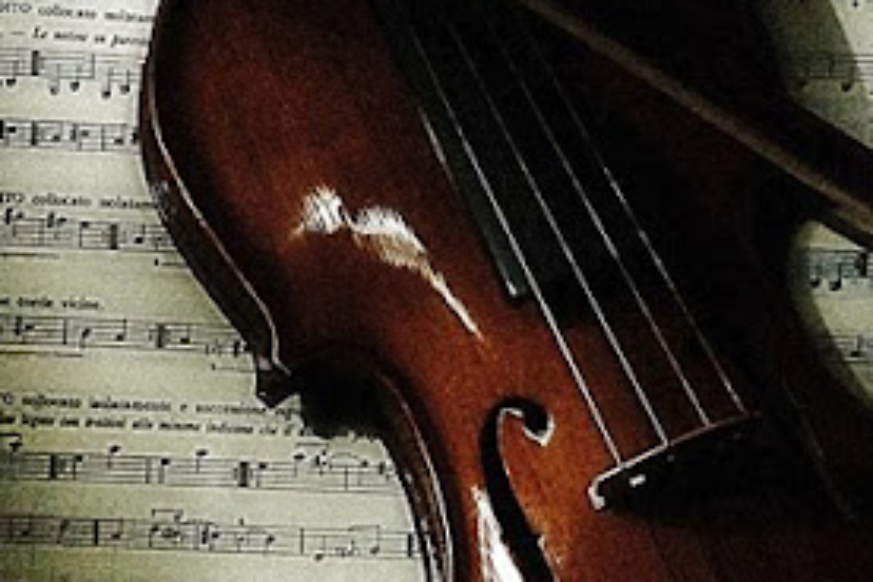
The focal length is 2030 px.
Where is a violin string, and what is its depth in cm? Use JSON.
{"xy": [507, 222], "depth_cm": 56.5}
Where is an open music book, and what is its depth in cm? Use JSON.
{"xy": [283, 561], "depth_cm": 64.0}
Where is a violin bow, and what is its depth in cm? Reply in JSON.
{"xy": [795, 153], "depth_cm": 54.6}
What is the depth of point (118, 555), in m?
0.639
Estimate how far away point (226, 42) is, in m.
0.583
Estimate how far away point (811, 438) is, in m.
0.571
